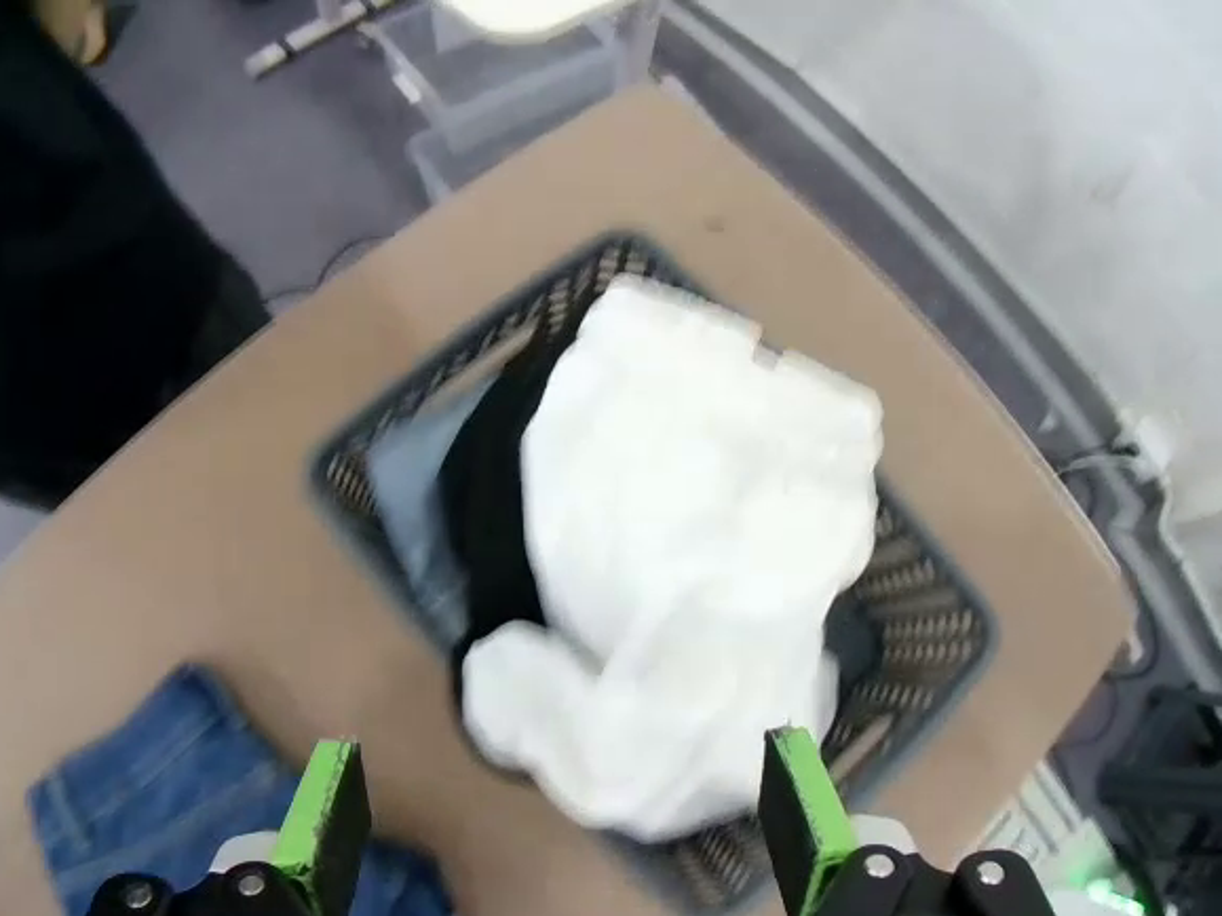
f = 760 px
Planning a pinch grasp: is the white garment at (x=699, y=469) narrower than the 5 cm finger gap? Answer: no
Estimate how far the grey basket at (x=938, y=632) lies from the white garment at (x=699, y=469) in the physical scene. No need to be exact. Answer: 23 cm
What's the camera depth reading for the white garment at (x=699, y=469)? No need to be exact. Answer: 25 cm
